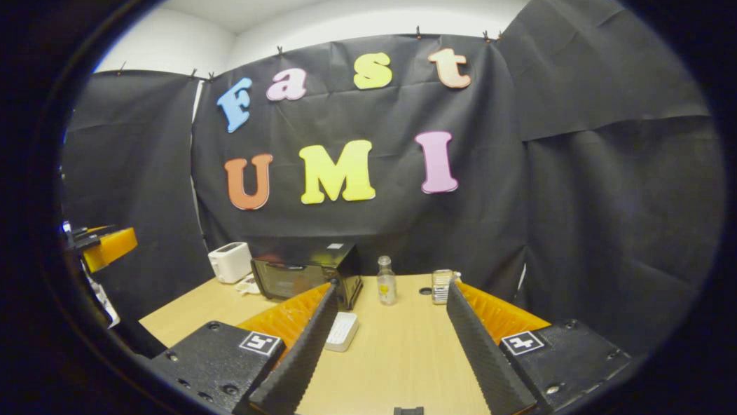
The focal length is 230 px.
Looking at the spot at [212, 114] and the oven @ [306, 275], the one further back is the spot at [212, 114].
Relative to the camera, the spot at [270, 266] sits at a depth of 26 inches.
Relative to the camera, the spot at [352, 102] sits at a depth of 37 inches.
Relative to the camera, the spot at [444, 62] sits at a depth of 33 inches.
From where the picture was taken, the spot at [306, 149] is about 39 inches away.
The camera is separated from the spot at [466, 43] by 32 inches.
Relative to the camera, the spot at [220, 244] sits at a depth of 39 inches.
